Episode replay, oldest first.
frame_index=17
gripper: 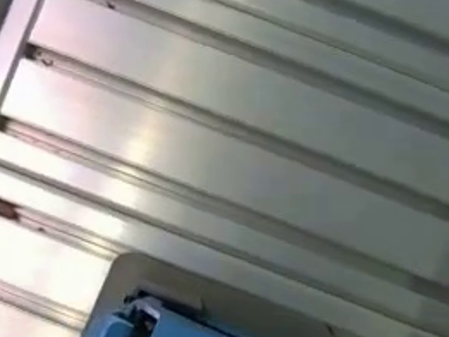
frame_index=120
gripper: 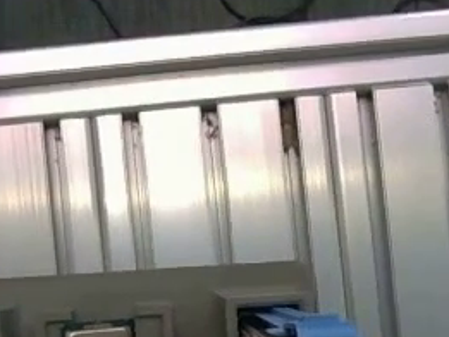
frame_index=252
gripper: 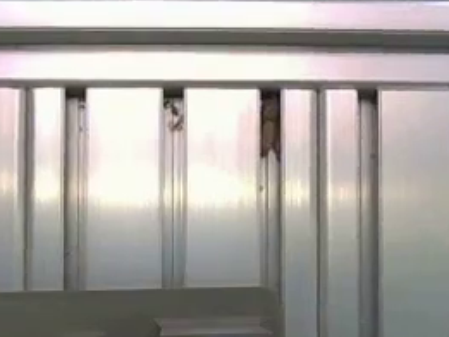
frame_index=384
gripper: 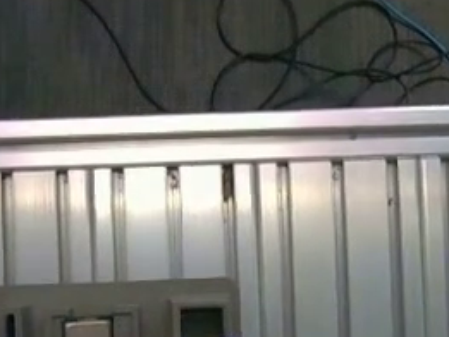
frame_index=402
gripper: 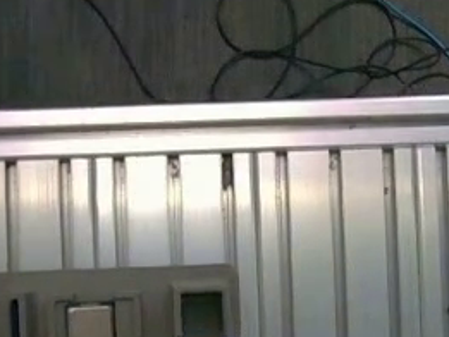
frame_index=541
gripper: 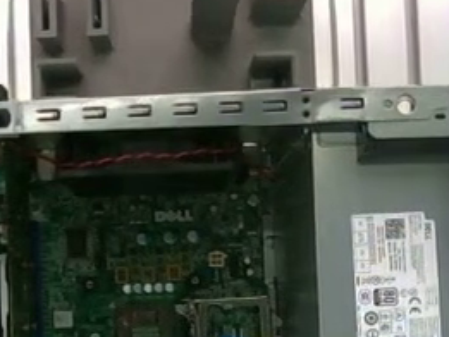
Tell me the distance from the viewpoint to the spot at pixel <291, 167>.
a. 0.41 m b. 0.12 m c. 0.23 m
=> a
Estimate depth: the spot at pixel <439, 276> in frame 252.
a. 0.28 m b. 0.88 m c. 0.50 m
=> a
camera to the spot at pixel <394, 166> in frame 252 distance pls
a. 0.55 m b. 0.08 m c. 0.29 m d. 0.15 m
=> c
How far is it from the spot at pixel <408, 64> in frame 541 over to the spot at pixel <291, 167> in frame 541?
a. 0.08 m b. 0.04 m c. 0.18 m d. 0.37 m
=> c
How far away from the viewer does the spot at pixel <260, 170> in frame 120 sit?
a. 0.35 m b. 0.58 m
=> a
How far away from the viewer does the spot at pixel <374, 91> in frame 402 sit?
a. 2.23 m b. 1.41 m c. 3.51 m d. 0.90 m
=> b
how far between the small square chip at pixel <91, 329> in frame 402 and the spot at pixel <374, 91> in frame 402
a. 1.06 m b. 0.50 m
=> a
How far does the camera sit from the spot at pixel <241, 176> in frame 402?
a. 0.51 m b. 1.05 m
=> a
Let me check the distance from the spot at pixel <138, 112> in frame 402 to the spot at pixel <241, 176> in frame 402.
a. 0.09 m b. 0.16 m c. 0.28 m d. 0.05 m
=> a
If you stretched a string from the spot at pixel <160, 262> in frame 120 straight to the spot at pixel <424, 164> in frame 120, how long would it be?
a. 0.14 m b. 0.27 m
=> a
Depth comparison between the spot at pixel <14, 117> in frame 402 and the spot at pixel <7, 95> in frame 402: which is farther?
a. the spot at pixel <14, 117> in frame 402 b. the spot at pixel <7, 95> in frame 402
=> b
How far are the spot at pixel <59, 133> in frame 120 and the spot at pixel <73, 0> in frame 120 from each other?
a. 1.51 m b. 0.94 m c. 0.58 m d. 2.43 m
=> b
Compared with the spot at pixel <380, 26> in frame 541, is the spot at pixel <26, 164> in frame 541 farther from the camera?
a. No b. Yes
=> a
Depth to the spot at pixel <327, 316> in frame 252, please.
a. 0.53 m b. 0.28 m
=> b
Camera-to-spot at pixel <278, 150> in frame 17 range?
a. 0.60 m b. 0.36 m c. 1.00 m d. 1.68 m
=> b
